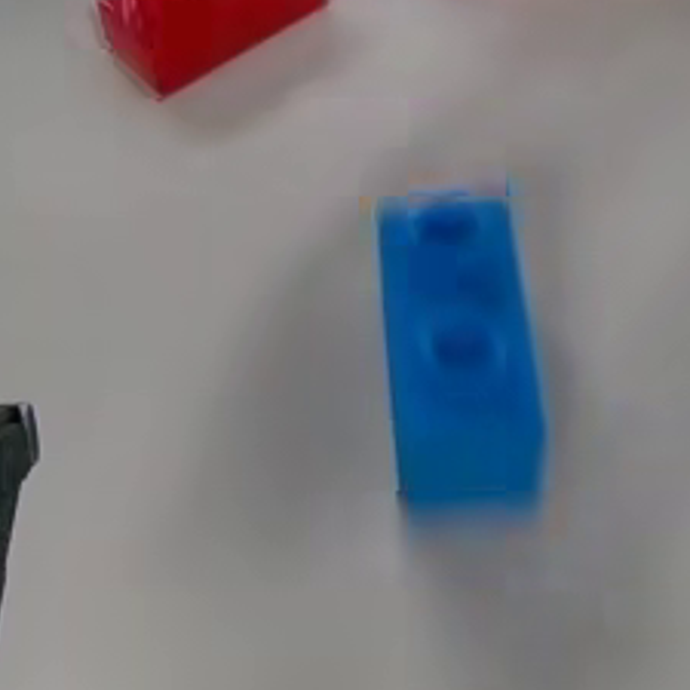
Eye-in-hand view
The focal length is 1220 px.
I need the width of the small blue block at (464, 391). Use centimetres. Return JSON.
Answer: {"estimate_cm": 1.7}
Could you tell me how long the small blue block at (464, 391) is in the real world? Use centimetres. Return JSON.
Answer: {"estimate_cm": 4.0}
